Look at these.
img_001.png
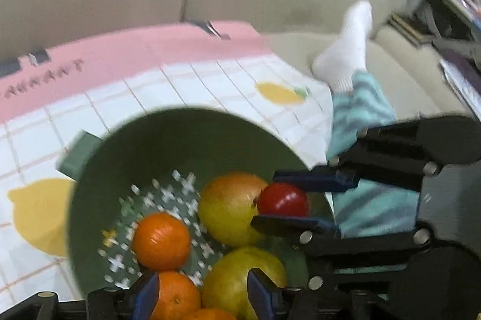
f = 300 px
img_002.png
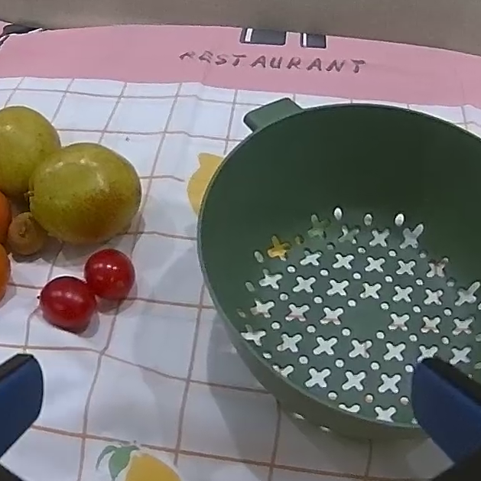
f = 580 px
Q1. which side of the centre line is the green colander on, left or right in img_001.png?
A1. left

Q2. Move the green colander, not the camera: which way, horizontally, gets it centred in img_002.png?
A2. left

